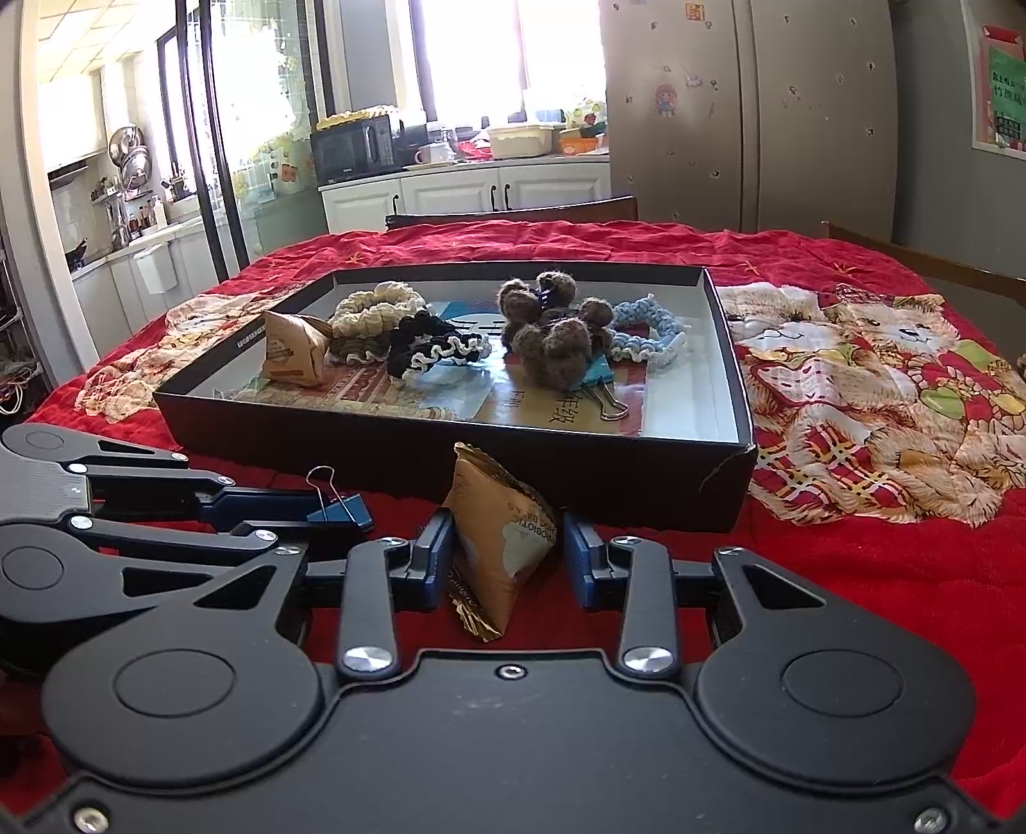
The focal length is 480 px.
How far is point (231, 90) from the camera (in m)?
1.472
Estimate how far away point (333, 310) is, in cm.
40.0
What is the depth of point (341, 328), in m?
0.300
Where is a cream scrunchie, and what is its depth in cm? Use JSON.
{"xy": [369, 314], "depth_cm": 29.5}
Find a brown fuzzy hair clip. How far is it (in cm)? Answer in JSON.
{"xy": [557, 337], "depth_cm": 23.6}
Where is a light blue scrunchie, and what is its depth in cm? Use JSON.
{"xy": [657, 351], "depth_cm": 26.7}
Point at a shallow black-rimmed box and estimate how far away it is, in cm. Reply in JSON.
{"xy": [681, 476], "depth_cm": 15.7}
